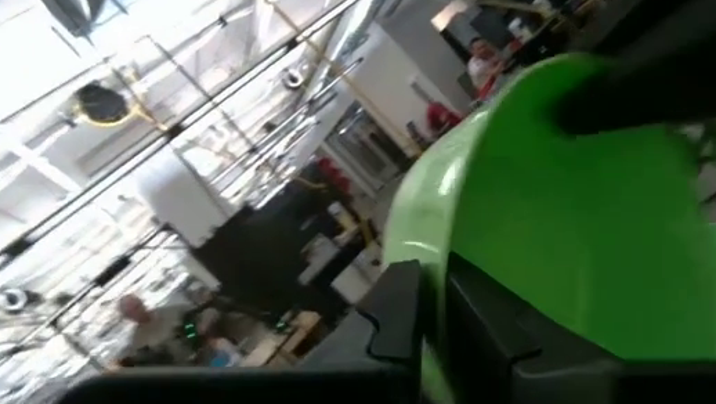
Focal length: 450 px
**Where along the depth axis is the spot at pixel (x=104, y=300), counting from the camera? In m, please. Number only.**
3.355

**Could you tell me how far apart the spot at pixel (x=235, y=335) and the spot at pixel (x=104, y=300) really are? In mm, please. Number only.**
1208

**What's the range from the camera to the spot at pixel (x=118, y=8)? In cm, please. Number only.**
274.3

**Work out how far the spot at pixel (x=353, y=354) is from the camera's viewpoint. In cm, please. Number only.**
6.1

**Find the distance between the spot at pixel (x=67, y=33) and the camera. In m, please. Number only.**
2.698

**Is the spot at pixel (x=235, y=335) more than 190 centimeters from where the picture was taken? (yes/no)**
Yes

